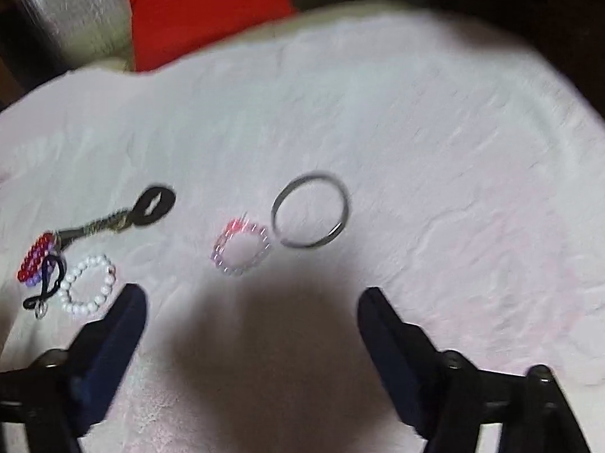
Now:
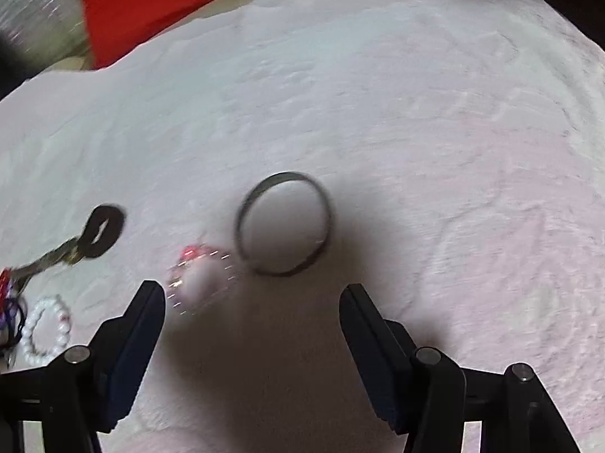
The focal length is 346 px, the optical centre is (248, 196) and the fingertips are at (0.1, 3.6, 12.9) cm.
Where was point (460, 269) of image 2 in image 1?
[439, 250]
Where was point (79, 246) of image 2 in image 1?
[128, 216]
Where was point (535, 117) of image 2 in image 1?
[511, 150]
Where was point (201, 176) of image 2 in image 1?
[245, 171]
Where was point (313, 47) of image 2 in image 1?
[343, 82]
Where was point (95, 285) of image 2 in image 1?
[144, 247]
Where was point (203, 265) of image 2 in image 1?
[244, 236]
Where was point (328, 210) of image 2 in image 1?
[346, 203]
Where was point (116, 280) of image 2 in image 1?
[165, 243]
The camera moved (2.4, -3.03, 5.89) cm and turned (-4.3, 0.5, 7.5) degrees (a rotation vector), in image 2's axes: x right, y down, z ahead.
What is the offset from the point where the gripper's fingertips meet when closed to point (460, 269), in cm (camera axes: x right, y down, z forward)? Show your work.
Same point in image 1: (439, 250)
Lens distortion: too large to triangulate
Depth ≈ 13.5 cm
Right of the camera ≈ 9.8 cm
Down from the camera ≈ 3.4 cm
From the fingertips = (right, down, depth) - fingertips = (9.8, 3.4, 13.5) - (0.1, 3.6, 12.9) = (9.7, -0.2, 0.6) cm
Between the fingers? no
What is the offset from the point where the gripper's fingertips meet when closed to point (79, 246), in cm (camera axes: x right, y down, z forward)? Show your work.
Same point in image 1: (128, 216)
Lens distortion: too large to triangulate
Depth ≈ 25.8 cm
Right of the camera ≈ -13.8 cm
Down from the camera ≈ 4.1 cm
From the fingertips = (right, down, depth) - fingertips = (-13.8, 4.1, 25.8) - (0.1, 3.6, 12.9) = (-13.9, 0.5, 12.9) cm
Between the fingers? no
